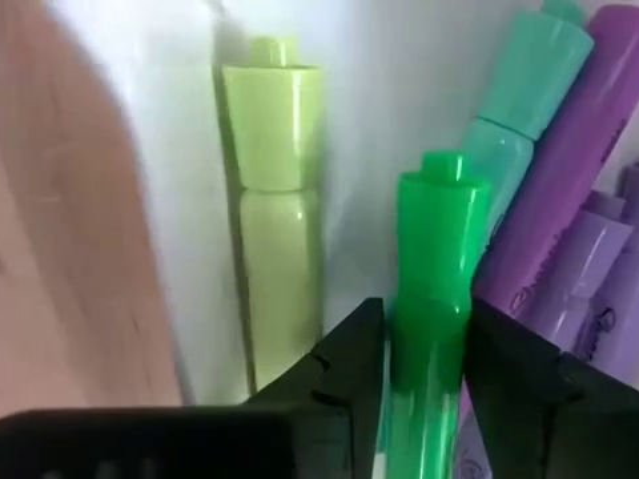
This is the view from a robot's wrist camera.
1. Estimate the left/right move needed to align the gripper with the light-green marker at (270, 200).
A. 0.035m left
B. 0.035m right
A
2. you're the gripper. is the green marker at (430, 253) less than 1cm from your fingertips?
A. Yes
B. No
B
